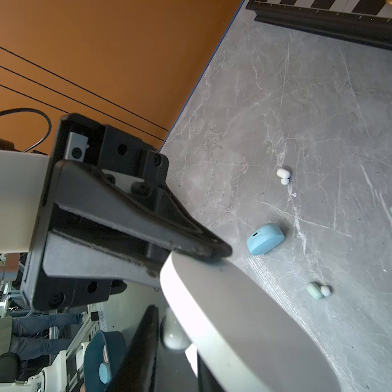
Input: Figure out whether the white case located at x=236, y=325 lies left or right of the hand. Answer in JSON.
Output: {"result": "right"}
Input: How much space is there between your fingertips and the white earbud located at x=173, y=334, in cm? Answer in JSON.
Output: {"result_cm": 1.1}
